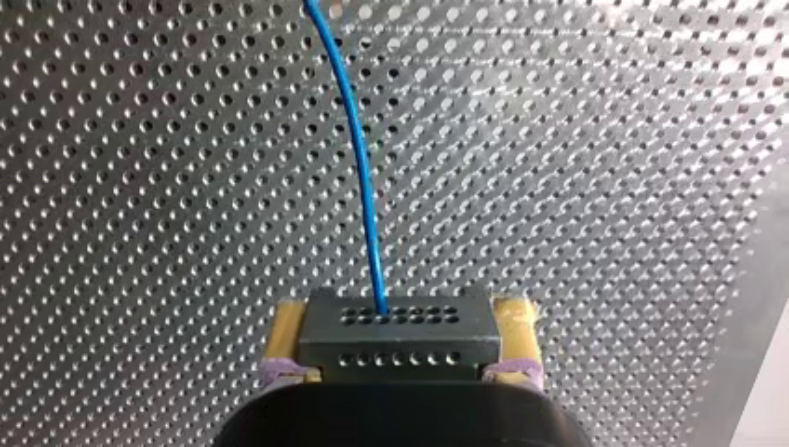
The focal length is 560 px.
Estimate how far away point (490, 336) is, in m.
0.112
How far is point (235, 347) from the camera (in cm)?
50.5
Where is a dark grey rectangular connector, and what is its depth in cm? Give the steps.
Pixel: (430, 341)
Edges: (300, 335), (497, 335)
Size in the image = 497 − 300 = 197 px
True size ≈ 4.0 cm
Depth = focal length × true size / size in the image = 560 × 4.0 / 197 = 11.4 cm
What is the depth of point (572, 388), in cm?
53.3
